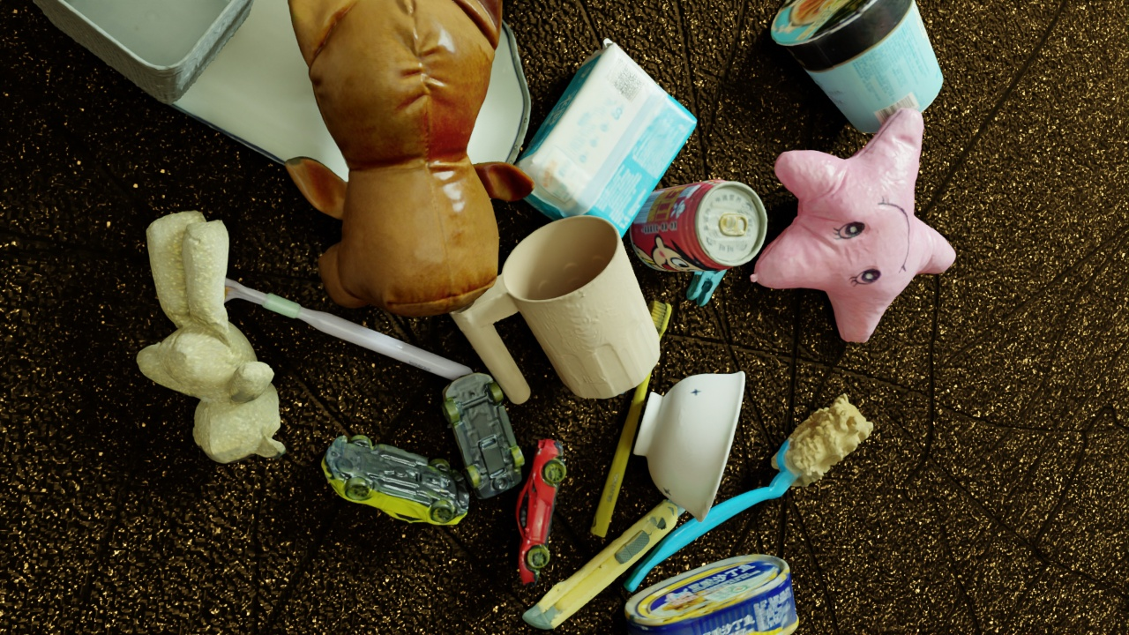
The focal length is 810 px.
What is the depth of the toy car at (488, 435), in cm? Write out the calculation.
Opposite edges: (463, 375), (506, 491)
Real size ≈ 8.7 cm
Size in the image = √((506 - 463)² + (491 - 375)²) = 124 px
Distance = focal length × real size / size in the image = 810 × 8.7 / 124 = 56.8 cm
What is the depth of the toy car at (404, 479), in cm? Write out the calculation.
Opposite edges: (322, 459), (468, 504)
Real size ≈ 10.4 cm
Size in the image = √((468 - 322)² + (504 - 459)²) = 153 px
Distance = focal length × real size / size in the image = 810 × 10.4 / 153 = 55.1 cm
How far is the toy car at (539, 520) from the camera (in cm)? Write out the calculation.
Opposite edges: (551, 440), (522, 583)
Real size ≈ 10.7 cm
Size in the image = √((551 - 522)² + (583 - 440)²) = 146 px
Distance = focal length × real size / size in the image = 810 × 10.7 / 146 = 59.4 cm
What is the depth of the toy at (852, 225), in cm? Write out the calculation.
Opposite edges: (912, 109), (846, 341)
Real size ≈ 20.3 cm
Size in the image = √((912 - 846)² + (341 - 109)²) = 241 px
Distance = focal length × real size / size in the image = 810 × 20.3 / 241 = 68.2 cm
